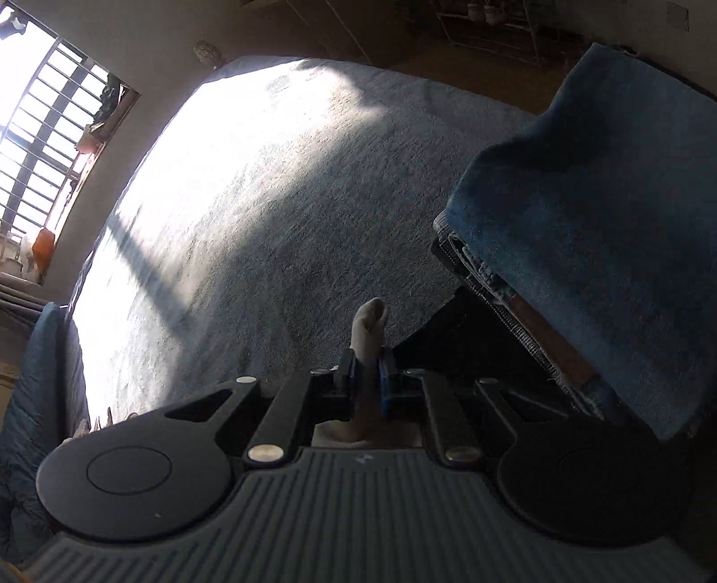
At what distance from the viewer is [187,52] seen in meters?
1.301

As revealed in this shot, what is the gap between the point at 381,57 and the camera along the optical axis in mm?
1202

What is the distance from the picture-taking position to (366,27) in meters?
1.084

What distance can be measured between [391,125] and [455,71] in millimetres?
926

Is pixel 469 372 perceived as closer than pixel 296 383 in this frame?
No

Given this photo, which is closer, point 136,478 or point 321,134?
point 136,478

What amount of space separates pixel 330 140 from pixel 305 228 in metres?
0.143

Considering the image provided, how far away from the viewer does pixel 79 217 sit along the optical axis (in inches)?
56.79

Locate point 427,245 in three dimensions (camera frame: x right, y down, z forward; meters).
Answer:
(0.061, -0.030, 0.312)

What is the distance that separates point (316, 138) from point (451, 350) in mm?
361

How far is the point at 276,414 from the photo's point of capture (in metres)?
0.069

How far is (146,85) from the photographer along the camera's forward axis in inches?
51.35

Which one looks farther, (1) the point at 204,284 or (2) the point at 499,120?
(1) the point at 204,284

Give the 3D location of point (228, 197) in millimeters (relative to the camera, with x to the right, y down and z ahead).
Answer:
(-229, -136, 527)

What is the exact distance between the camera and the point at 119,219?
0.922 m

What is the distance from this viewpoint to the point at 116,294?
70.5 cm

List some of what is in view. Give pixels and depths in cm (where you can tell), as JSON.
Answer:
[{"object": "barred window", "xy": [41, 135]}, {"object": "bed cover", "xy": [278, 202], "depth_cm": 44.6}]

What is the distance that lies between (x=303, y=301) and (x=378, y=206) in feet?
0.431
